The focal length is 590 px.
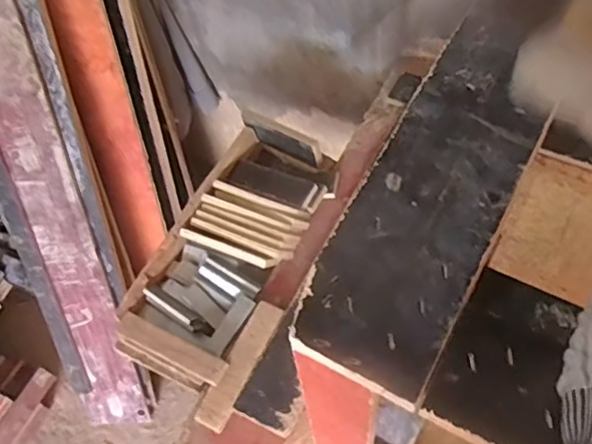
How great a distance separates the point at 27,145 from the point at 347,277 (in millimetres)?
943

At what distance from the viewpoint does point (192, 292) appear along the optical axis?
0.93 meters

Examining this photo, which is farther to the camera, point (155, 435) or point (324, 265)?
point (155, 435)

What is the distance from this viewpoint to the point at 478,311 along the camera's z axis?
0.30 meters

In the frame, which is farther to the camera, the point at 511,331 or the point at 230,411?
the point at 230,411

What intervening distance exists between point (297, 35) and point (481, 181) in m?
0.95

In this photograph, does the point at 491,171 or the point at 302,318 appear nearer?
the point at 302,318

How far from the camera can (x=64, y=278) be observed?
124.1cm

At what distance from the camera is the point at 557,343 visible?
30.1 centimetres

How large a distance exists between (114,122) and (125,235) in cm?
28.3

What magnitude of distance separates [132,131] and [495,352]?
1.04m

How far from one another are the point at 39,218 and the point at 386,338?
3.398 feet

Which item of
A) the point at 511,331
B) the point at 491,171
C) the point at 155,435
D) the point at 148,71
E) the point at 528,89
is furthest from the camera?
the point at 155,435

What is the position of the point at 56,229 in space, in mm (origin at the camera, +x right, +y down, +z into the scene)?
(-480, 14, 1187)

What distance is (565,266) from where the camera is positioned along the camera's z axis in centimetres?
91.3

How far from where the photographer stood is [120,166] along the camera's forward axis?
4.147 feet

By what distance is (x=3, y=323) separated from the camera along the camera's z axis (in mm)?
1554

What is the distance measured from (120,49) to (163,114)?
0.747ft

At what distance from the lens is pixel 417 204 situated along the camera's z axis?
34.0 centimetres

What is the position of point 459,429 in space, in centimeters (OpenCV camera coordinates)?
(7.7, 9.7, 27.8)

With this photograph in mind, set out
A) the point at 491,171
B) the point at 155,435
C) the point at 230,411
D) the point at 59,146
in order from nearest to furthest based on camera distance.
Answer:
the point at 491,171 < the point at 230,411 < the point at 59,146 < the point at 155,435

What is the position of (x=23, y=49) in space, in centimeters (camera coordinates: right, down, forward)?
(-45.4, -28.7, 98.6)

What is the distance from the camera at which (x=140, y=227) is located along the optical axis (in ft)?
4.42
